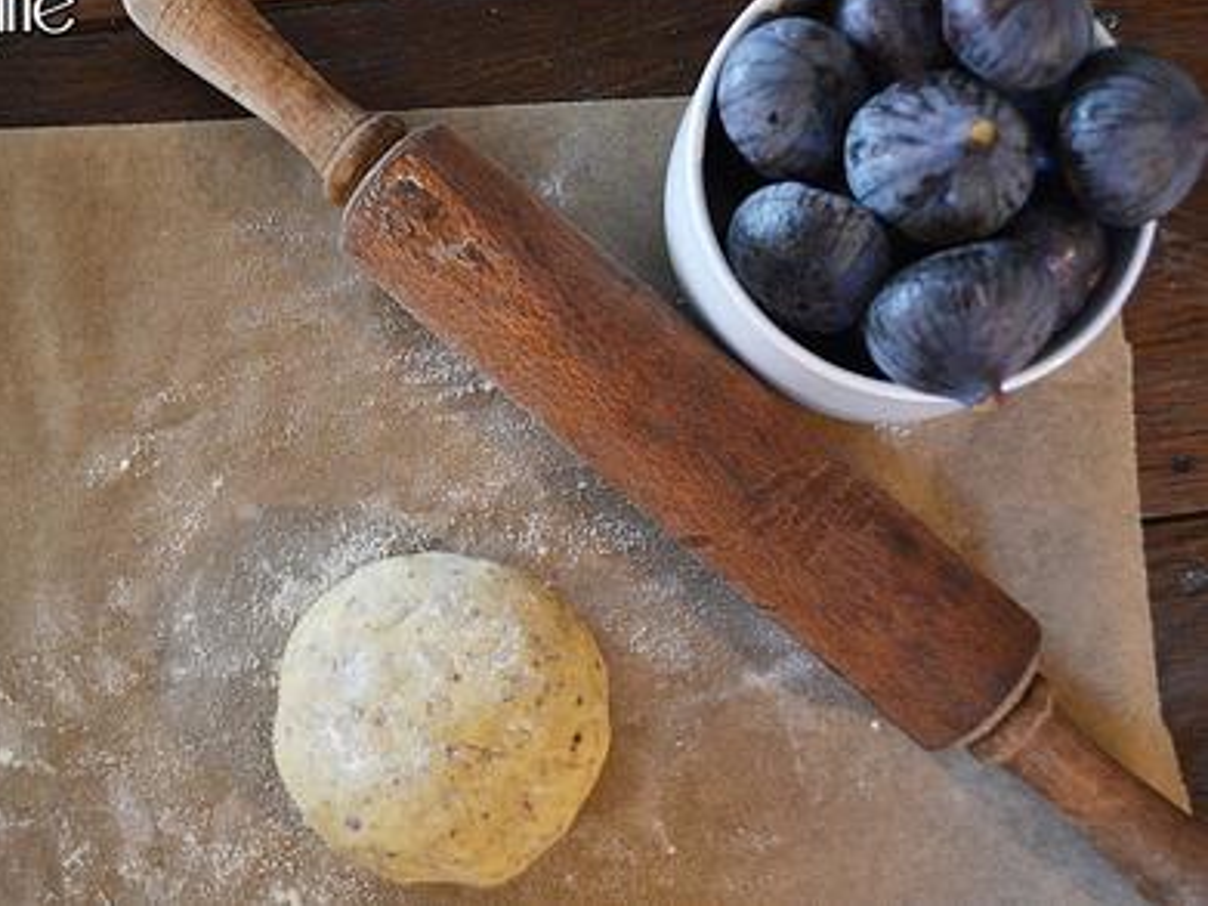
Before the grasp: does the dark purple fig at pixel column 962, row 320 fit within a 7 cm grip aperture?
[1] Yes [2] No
1

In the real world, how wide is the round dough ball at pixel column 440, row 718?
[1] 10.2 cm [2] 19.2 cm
1

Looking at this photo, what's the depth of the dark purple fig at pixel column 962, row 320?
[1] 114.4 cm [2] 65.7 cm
2

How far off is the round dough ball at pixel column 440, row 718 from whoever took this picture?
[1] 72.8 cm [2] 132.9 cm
1

